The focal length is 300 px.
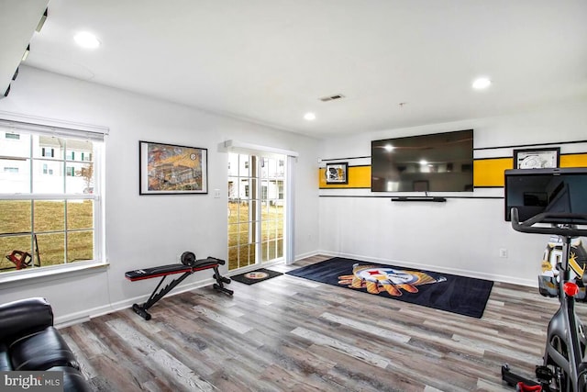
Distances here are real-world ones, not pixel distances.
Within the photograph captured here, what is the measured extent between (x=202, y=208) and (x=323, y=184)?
9.68 feet

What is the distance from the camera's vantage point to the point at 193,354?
242 centimetres

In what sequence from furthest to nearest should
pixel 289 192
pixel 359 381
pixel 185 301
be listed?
pixel 289 192 → pixel 185 301 → pixel 359 381

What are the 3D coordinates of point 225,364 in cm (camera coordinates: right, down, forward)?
(-53, 130, 228)

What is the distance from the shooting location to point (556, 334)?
171 centimetres

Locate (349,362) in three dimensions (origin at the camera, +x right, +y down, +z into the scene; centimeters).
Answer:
(44, 130, 232)

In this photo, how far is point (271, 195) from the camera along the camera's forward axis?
211 inches

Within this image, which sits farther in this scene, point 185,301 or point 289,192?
point 289,192

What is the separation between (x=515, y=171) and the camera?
5.65 ft

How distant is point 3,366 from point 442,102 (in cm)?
454

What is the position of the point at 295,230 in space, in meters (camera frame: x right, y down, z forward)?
(0.04, 0.67, 5.71)

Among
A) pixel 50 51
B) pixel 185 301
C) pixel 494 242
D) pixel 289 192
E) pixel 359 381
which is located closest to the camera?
pixel 359 381

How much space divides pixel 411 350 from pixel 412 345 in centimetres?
8

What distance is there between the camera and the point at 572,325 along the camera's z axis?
1.62 m

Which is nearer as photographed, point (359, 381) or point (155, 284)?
point (359, 381)

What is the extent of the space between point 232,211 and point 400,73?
9.94 ft

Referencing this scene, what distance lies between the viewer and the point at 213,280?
4.29m

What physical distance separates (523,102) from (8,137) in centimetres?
566

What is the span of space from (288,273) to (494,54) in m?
3.82

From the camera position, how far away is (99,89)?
317 cm

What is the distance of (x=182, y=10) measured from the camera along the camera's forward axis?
6.23 feet

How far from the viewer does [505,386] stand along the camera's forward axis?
2.02m

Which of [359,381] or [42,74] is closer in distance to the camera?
[359,381]
